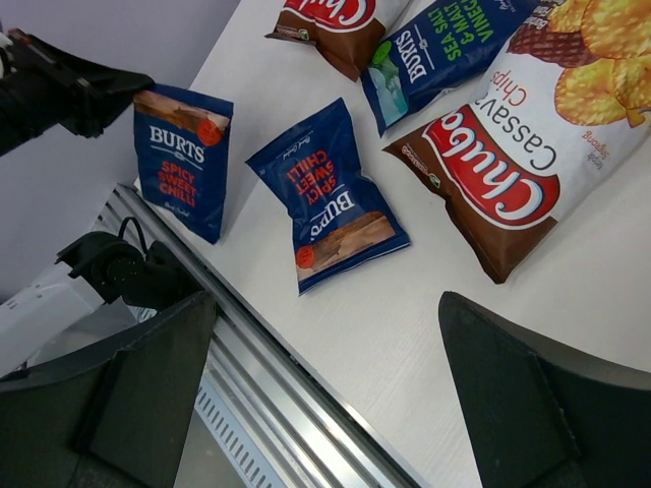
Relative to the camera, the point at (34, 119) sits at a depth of 384 mm.
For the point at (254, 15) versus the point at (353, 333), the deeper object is the point at (254, 15).
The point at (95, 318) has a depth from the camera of 678 mm.
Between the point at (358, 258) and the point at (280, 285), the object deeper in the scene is the point at (280, 285).
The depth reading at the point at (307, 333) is 444 mm.
